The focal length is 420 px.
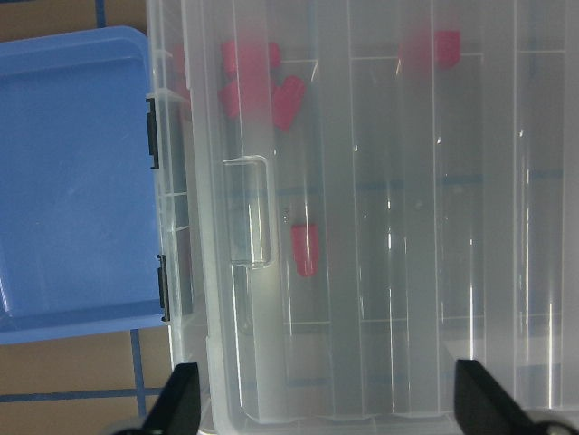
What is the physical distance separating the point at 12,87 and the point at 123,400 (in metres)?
0.394

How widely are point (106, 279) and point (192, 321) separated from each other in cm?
20.6

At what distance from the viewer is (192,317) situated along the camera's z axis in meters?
0.352

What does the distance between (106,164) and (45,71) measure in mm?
124

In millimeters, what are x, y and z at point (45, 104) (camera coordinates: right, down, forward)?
(-283, -132, 482)

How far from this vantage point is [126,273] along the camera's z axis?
0.502m

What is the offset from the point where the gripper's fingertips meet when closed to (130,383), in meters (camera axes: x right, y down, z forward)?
(-0.212, 0.146, 0.358)

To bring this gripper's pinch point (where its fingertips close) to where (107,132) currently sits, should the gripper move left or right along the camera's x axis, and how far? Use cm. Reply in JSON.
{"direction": "left", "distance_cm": 22.6}

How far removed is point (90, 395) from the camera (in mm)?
521

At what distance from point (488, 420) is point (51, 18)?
56.1 centimetres

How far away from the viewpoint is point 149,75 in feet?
1.091

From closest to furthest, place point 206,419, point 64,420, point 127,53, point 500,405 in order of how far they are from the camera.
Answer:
point 500,405
point 206,419
point 127,53
point 64,420

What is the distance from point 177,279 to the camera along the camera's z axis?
328 mm

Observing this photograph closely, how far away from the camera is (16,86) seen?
47.9 cm

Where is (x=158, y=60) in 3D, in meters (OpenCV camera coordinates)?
(-0.099, -0.118, 0.311)

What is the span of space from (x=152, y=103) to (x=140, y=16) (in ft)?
0.720

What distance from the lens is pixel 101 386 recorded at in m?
0.519

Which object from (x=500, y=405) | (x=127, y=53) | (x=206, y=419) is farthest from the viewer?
(x=127, y=53)

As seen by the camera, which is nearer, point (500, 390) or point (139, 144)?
point (500, 390)

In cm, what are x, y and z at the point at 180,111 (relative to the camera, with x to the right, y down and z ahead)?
(-9.0, -8.7, 33.9)

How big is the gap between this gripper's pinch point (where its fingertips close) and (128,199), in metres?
0.398

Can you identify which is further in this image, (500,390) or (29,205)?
(29,205)

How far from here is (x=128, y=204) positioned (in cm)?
49.3

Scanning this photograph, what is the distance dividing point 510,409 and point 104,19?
528 millimetres

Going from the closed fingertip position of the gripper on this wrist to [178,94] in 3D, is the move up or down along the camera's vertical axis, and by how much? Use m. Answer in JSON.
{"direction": "up", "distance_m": 0.157}

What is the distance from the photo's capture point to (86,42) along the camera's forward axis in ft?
1.477
